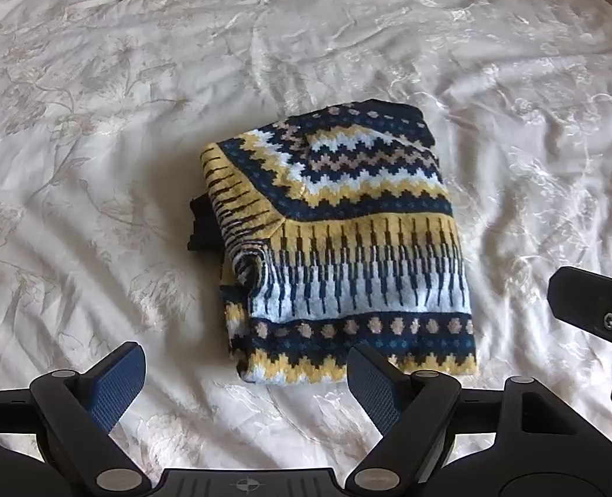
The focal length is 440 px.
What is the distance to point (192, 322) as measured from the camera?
0.314 meters

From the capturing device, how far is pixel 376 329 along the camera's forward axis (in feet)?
1.006

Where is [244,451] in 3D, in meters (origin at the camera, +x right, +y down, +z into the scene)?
(-0.040, 0.141, 0.279)

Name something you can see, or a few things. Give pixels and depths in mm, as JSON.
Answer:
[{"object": "patterned knit sweater", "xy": [345, 242], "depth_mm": 332}]

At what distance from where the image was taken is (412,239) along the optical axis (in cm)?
34.3

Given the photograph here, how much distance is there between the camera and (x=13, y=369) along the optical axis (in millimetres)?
267

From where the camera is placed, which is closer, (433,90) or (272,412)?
(272,412)

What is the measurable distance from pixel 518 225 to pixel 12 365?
472mm

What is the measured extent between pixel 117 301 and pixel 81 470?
0.278m

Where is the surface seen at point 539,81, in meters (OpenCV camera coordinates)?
(0.358, -0.246, 0.553)

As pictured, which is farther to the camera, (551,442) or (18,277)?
(18,277)

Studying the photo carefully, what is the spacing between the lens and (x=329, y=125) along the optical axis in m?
0.400

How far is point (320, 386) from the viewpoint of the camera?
0.309 m

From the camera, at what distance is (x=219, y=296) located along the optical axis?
32.5 cm

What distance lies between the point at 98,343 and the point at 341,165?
24.8 cm

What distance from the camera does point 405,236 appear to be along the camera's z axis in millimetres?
344

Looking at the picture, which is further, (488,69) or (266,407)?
(488,69)

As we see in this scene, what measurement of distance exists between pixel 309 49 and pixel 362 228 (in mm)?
321
